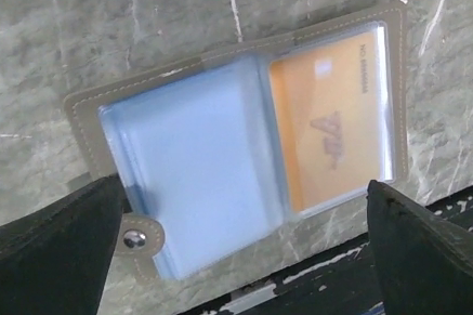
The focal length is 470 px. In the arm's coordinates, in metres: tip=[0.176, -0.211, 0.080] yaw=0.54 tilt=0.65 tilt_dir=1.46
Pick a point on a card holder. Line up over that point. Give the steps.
Card holder: pixel (248, 135)
Spot straight below the gripper: (191, 127)
Gap right in the picture ~ 0.027 m
Gap up in the picture ~ -0.009 m
Picture right, in the arm's axes = (cos(yaw), sin(yaw)) = (cos(0.54), sin(0.54)) = (0.858, 0.514)
Picture up, in the arm's axes = (-sin(yaw), cos(yaw)) = (-0.514, 0.858)
Move = gap right * picture right + gap up * picture up = 0.027 * (0.858, 0.514) + (-0.009) * (-0.514, 0.858) = (0.028, 0.006) m
Goal = tip + move = (0.176, -0.211) + (0.028, 0.006) = (0.204, -0.205) m
Distance to move = sqrt(0.028**2 + 0.006**2) = 0.029 m
Lined up before the move (within 0.02 m)? 0.029 >= 0.02, so no
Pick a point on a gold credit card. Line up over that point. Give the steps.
Gold credit card: pixel (325, 79)
Spot straight below the gripper: (191, 127)
Gap right in the picture ~ 0.064 m
Gap up in the picture ~ 0.014 m
Picture right, in the arm's axes = (cos(yaw), sin(yaw)) = (cos(0.54), sin(0.54)) = (0.858, 0.514)
Picture up, in the arm's axes = (-sin(yaw), cos(yaw)) = (-0.514, 0.858)
Move = gap right * picture right + gap up * picture up = 0.064 * (0.858, 0.514) + 0.014 * (-0.514, 0.858) = (0.048, 0.045) m
Goal = tip + move = (0.176, -0.211) + (0.048, 0.045) = (0.224, -0.166) m
Distance to move = sqrt(0.048**2 + 0.045**2) = 0.066 m
Lined up before the move (within 0.02 m)? 0.066 >= 0.02, so no
